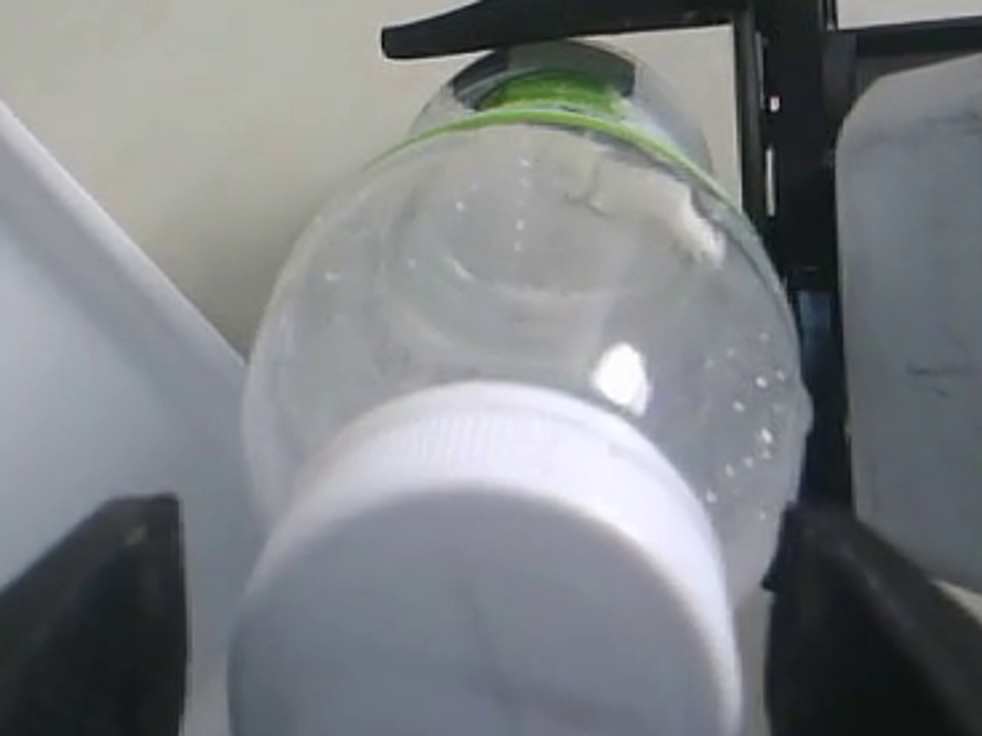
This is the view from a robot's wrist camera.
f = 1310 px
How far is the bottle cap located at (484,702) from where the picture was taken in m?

0.092

